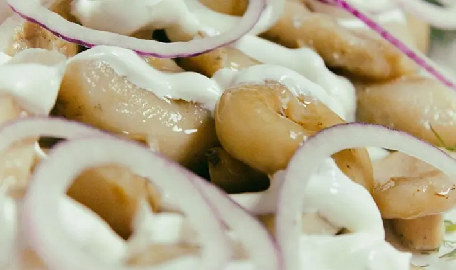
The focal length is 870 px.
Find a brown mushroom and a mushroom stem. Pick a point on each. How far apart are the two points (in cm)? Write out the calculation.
Brown mushroom: pixel (137, 113), depth ≈ 19.3 cm
Mushroom stem: pixel (420, 232), depth ≈ 20.9 cm
Gap in the image plane ≈ 7.2 cm
Depth gap = 20.9 − 19.3 = 1.6 cm
Straight-line distance = √(gap in the image plane² + depth gap²) = √(7.2² + 1.6²) = 7.4 cm
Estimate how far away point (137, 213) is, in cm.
17.8
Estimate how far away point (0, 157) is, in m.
0.174
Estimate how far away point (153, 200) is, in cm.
17.9
